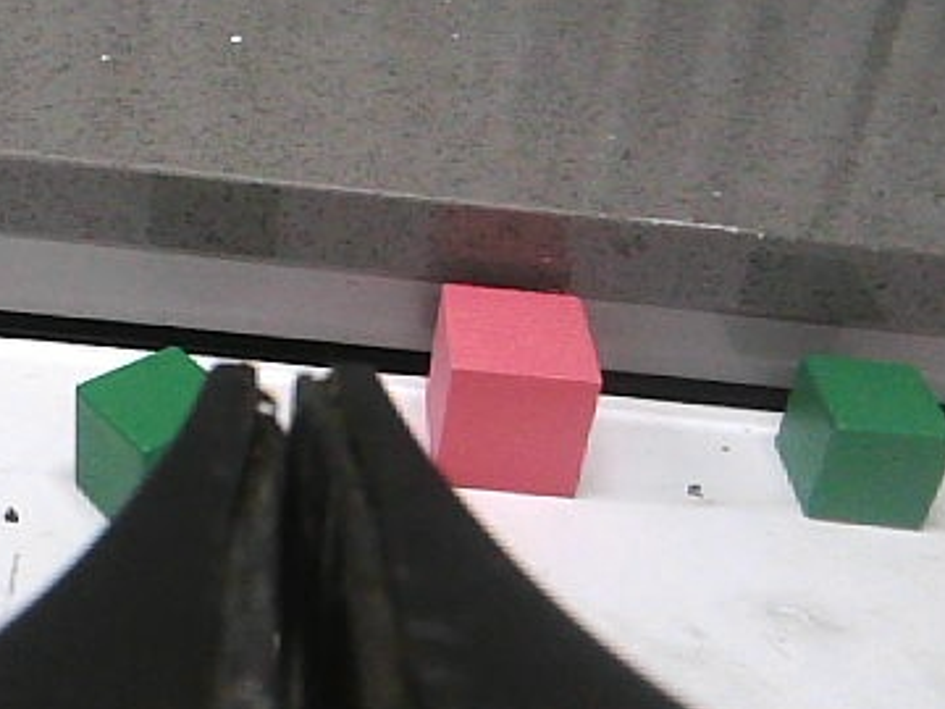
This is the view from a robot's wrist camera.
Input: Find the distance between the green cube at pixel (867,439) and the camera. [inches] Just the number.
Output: 20.1
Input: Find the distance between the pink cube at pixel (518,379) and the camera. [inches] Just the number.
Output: 19.7
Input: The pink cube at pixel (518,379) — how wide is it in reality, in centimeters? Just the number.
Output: 6.7
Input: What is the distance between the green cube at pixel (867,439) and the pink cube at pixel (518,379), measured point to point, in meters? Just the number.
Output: 0.141
